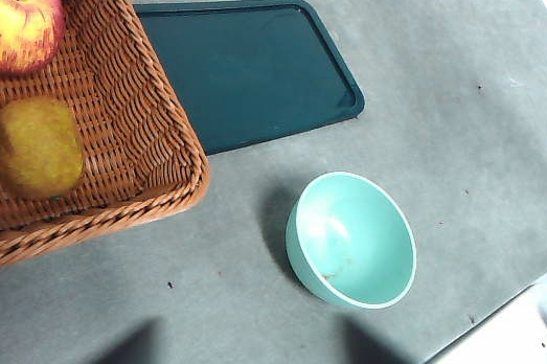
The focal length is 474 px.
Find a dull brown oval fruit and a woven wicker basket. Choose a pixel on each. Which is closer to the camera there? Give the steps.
Dull brown oval fruit: pixel (39, 149), depth: about 30.2 cm
Woven wicker basket: pixel (145, 128), depth: about 36.8 cm
Compare the depths: 30.2 < 36.8
Answer: dull brown oval fruit
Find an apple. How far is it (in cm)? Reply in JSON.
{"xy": [11, 16], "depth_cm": 30.8}
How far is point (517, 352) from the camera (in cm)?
50.2
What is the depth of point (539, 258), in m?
0.585
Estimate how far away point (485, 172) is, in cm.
60.6
